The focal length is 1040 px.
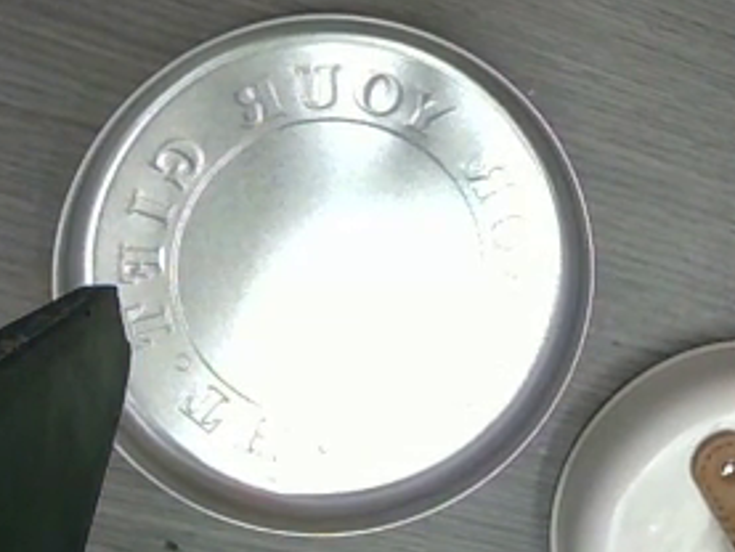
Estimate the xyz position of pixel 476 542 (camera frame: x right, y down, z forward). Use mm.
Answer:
(32, 76, 304)

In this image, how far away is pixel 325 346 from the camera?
0.939 feet

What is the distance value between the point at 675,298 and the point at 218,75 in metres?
0.14

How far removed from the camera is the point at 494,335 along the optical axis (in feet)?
0.94

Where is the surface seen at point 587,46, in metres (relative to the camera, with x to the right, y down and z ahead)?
(0.059, -0.062, 0.273)

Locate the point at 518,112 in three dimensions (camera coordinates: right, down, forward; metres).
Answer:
(0.040, -0.043, 0.273)

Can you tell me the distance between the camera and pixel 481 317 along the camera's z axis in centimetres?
28.7

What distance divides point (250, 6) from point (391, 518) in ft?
0.47

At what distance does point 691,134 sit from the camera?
28.0 cm

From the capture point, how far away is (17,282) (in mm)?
277

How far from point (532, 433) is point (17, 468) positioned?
0.20 meters

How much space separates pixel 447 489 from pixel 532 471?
0.03 metres

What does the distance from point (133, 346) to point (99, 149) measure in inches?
2.08

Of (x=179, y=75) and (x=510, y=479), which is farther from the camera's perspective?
(x=510, y=479)

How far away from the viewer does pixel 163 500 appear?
294mm

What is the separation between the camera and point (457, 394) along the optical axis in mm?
291

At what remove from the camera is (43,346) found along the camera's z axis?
123mm

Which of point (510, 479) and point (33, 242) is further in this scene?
point (510, 479)

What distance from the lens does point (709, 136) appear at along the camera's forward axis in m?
0.28

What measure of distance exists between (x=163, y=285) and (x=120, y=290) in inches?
0.43
